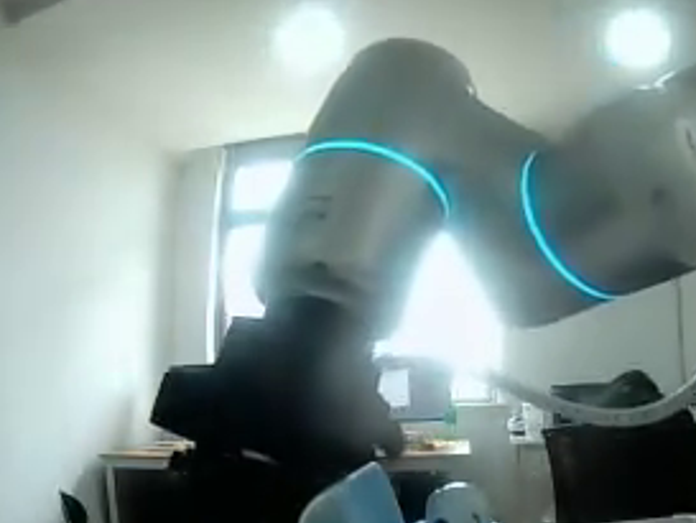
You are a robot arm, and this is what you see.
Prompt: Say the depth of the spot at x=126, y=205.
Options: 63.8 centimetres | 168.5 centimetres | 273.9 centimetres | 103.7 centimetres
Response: 273.9 centimetres

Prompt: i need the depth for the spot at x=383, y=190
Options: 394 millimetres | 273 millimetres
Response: 273 millimetres

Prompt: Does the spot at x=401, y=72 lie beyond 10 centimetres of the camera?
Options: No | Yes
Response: Yes

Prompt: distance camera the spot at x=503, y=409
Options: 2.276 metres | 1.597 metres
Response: 2.276 metres

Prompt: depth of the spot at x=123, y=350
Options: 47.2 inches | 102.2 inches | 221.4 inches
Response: 102.2 inches

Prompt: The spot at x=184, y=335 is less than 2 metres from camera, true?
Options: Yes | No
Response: No

